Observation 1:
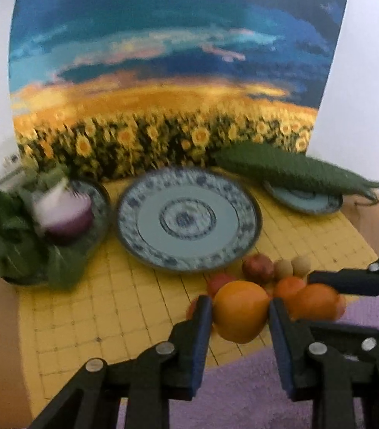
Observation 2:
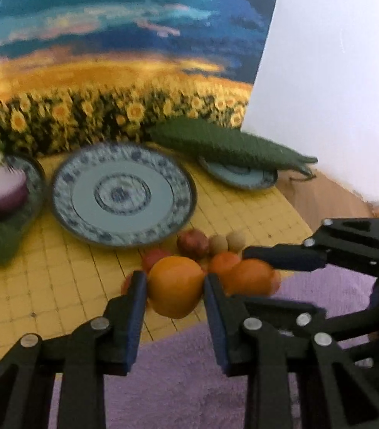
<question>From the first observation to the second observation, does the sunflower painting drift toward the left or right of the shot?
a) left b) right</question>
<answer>a) left</answer>
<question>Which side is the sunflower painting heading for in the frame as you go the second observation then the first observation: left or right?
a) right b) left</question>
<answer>a) right</answer>
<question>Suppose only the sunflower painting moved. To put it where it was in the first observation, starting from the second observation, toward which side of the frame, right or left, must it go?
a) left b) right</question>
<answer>b) right</answer>
